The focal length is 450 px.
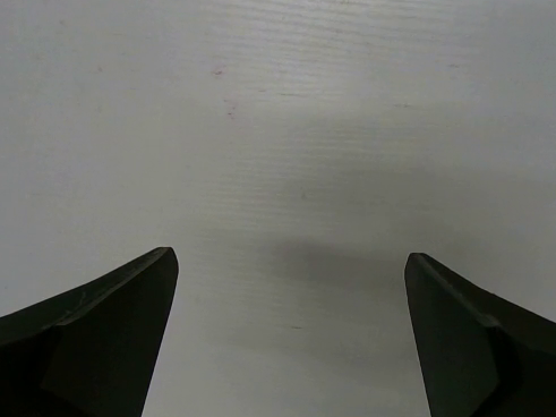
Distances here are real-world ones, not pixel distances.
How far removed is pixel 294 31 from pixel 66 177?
6.14 inches

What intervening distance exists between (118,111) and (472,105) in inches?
7.29

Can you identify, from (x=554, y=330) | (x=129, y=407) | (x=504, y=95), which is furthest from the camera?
(x=504, y=95)

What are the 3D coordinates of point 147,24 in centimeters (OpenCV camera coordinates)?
(-6.6, -9.4, 23.1)

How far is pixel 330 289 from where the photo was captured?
251 mm

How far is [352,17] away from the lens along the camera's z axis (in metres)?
0.21

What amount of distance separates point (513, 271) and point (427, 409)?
0.10 meters

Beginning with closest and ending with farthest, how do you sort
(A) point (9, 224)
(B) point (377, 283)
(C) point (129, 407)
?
(C) point (129, 407)
(B) point (377, 283)
(A) point (9, 224)

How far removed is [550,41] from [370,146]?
0.09 m

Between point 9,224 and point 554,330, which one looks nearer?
point 554,330

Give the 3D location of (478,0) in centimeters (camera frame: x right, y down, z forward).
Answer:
(9.1, -9.5, 19.6)

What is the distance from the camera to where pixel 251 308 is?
265 millimetres

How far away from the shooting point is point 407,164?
223 mm

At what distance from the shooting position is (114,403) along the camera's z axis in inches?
4.19

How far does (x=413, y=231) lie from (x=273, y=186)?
0.259ft

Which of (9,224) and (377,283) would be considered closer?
(377,283)

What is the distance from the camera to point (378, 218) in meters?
0.23

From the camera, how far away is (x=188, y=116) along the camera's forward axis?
24.0 cm

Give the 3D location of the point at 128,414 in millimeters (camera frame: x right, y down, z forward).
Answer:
(-38, 53, 115)

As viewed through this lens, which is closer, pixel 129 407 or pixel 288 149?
pixel 129 407

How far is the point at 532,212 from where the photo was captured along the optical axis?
21.6cm

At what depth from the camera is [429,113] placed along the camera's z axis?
0.701 ft
